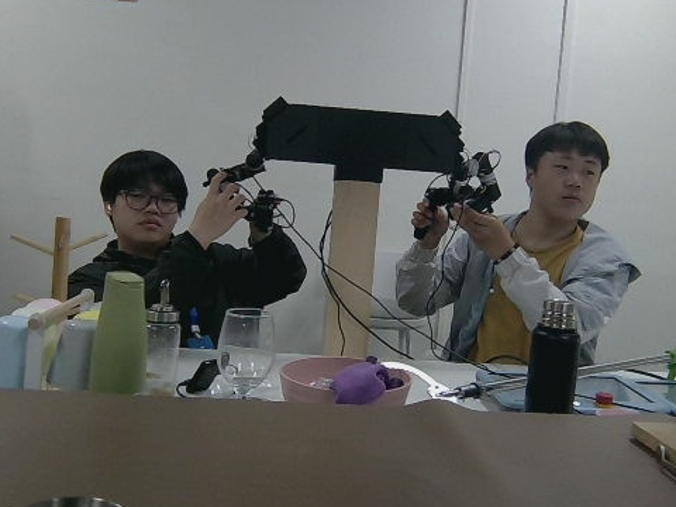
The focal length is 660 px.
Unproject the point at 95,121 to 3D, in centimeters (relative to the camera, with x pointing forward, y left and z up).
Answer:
(253.5, 93.7, 50.9)

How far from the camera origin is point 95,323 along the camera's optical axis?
0.866 metres

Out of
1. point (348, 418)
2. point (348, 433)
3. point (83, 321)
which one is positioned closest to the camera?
point (348, 433)

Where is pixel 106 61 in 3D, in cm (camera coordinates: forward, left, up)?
(251.5, 88.8, 73.8)

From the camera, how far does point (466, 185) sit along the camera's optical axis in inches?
55.94

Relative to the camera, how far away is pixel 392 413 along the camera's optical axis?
778mm

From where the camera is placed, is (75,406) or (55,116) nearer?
(75,406)

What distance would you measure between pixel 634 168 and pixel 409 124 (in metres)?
1.823

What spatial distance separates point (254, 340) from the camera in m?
0.843

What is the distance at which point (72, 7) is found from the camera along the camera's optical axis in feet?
8.129

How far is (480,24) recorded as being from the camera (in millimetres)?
2664

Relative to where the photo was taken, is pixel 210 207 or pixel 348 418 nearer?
pixel 348 418

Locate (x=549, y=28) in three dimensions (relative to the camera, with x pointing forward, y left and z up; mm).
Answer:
(2695, -877, 930)

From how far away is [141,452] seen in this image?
2.005 ft

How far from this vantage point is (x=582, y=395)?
46.11 inches

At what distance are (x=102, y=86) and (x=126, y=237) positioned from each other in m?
1.281

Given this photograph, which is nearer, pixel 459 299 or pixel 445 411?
pixel 445 411

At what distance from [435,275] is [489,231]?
29.9cm

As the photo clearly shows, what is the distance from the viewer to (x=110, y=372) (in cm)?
82.6

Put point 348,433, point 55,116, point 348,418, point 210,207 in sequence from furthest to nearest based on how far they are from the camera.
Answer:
point 55,116 → point 210,207 → point 348,418 → point 348,433

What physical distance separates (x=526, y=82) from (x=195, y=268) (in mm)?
1825

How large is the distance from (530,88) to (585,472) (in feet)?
7.641

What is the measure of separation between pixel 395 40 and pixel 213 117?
794 mm
